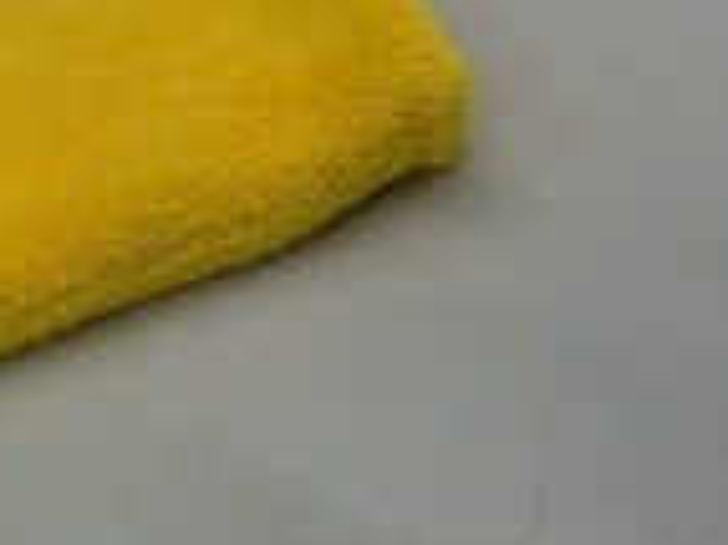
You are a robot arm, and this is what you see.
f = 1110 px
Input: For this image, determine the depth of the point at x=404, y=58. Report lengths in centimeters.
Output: 19.4 cm
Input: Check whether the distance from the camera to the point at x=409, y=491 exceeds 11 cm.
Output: yep
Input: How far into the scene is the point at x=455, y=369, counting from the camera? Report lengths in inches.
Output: 6.6 in
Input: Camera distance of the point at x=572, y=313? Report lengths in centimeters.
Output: 17.0 cm
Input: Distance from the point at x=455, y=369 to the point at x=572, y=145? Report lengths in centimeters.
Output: 5.1 cm
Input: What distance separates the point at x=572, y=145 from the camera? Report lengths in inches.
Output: 7.7 in
